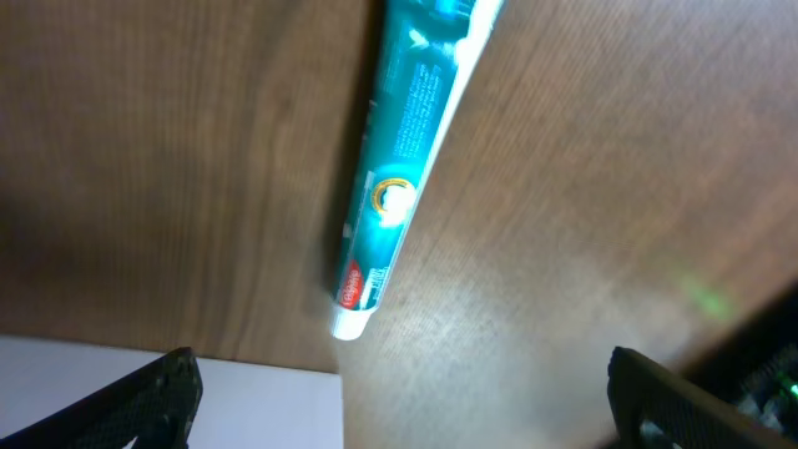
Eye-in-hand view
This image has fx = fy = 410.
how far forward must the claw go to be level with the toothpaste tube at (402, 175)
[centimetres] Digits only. 6.1
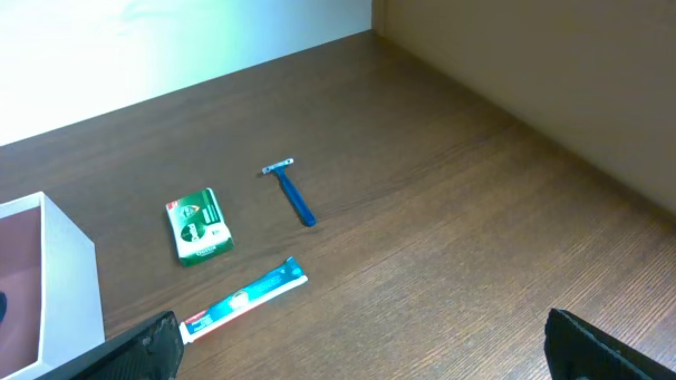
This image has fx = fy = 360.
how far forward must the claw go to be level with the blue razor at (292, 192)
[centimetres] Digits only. 36.0
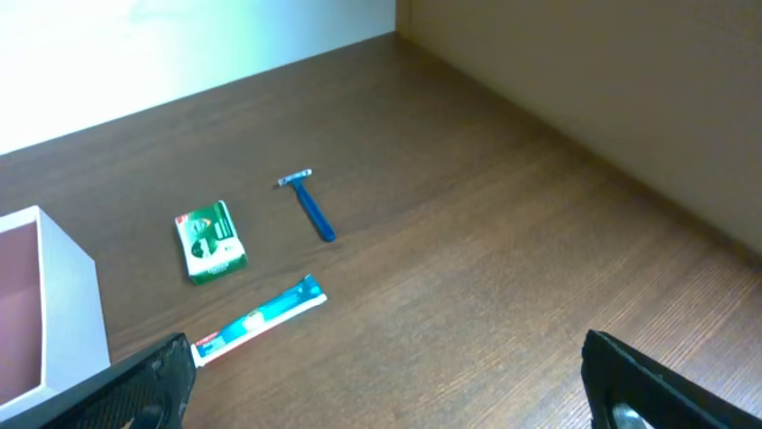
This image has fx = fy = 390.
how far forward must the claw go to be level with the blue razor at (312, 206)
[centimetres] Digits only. 35.6
